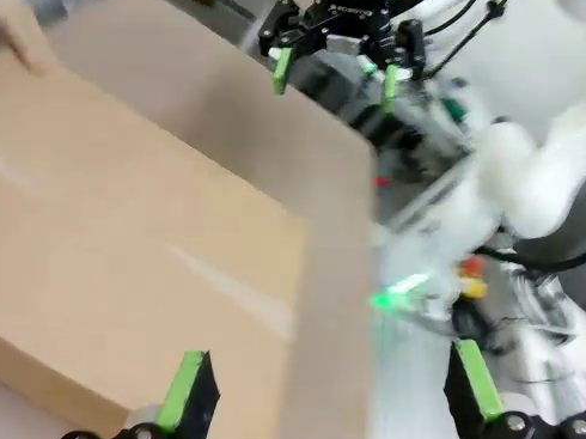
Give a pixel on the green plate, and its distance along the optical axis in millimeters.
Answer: Not in this picture
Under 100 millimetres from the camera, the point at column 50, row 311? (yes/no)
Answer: No
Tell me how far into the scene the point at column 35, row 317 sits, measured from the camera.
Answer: 219 millimetres
